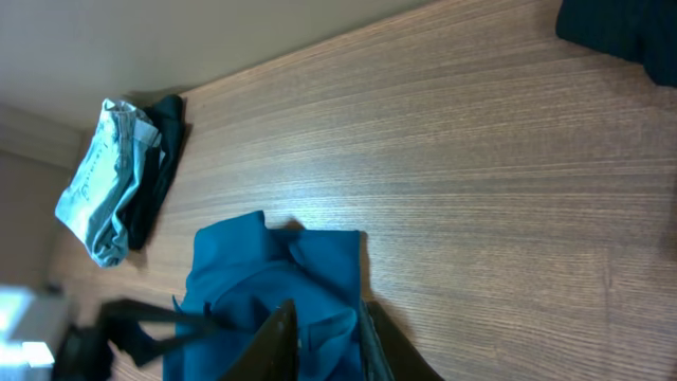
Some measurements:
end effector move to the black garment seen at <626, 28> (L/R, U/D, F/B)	Right by 0.218m, then up by 0.076m, then forward by 0.214m.
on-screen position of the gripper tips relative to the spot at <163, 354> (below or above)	Above.
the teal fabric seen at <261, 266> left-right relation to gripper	Left.
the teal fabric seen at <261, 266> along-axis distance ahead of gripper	0.246m.
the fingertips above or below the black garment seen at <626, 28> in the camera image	Below.
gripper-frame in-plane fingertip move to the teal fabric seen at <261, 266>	Left by 0.085m, then down by 0.169m.
